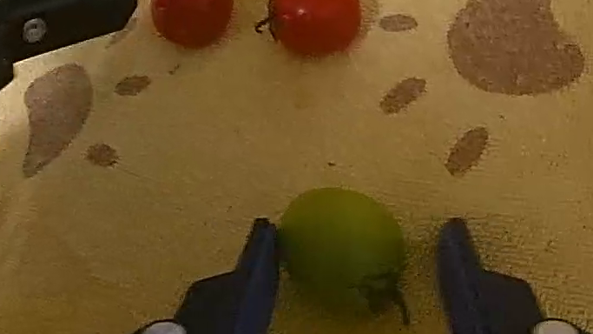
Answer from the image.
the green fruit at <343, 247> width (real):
0.03 m
